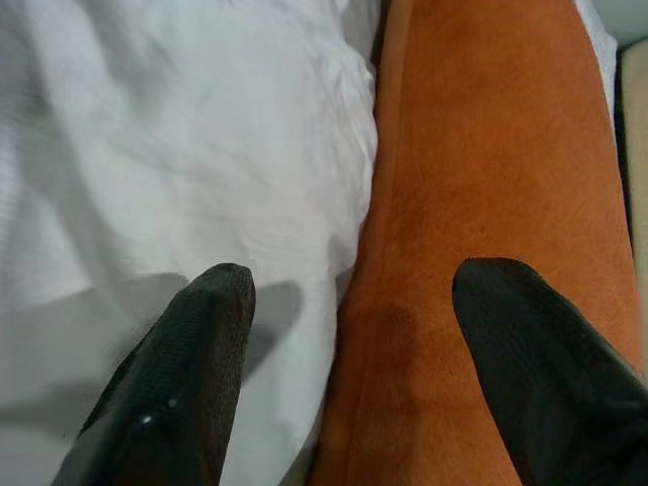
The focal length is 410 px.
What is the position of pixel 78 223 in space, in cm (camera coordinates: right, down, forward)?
(-7.1, -0.5, 11.7)

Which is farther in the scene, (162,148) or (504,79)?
(504,79)

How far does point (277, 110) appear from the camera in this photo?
0.18 m

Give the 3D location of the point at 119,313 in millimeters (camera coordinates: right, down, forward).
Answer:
(-60, 21, 119)

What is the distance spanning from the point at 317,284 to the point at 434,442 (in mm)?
84

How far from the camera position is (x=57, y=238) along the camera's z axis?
114mm

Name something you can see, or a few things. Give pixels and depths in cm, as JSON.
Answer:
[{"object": "pillow", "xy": [486, 151], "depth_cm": 24.9}]

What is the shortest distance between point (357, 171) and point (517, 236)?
9.6cm

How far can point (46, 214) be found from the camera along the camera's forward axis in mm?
114

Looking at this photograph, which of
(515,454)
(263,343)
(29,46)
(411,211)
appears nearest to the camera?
(515,454)

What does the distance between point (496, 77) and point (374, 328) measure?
19.0 centimetres

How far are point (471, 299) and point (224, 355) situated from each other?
0.06 meters

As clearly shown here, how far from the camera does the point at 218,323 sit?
0.07 meters

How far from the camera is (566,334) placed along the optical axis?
0.07 metres

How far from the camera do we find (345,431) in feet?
0.61

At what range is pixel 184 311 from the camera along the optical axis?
0.244 feet

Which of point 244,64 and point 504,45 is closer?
point 244,64

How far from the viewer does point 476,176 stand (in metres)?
0.24
